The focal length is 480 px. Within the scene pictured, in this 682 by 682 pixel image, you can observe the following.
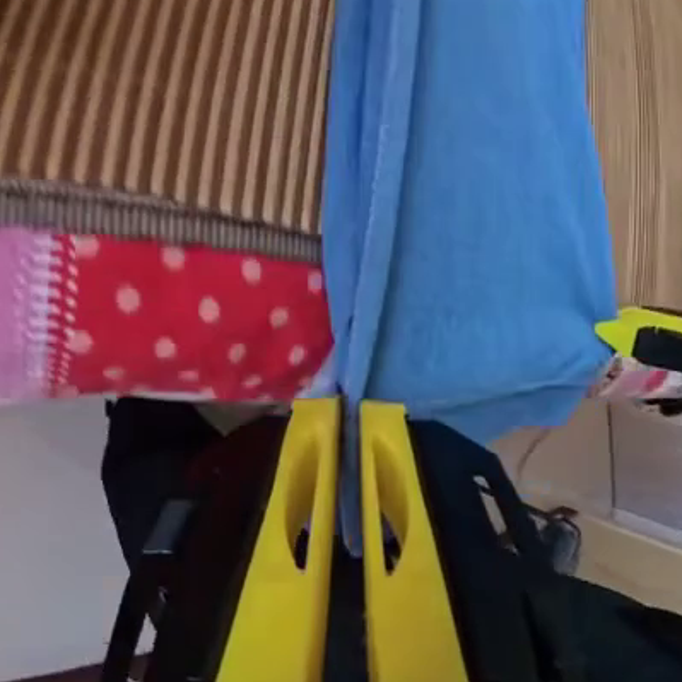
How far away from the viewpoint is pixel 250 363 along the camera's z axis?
8.33 inches

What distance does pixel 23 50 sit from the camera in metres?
0.13

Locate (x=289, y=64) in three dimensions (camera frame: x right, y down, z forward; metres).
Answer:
(-0.022, -0.119, 0.192)

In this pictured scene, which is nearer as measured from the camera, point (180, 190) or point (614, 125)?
point (180, 190)

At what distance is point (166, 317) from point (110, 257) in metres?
0.03

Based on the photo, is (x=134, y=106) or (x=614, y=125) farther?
(x=614, y=125)

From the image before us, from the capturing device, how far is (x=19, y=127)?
0.13 m

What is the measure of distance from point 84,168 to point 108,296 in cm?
4.5

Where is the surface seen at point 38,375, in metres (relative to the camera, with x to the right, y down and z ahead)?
(-0.114, 0.010, 0.162)

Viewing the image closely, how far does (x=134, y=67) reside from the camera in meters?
0.15

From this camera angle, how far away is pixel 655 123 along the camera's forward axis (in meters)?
0.49

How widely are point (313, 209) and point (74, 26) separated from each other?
0.392 feet

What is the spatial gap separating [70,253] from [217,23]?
107mm

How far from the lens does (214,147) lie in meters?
0.18

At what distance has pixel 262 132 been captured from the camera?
187mm

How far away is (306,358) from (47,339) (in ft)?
0.38

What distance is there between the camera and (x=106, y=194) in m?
0.15

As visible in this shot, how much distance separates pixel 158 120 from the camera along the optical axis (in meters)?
0.16

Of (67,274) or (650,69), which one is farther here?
(650,69)

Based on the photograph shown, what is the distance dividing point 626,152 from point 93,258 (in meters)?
0.49

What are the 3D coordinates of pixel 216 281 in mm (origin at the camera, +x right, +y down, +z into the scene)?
(-48, -24, 184)
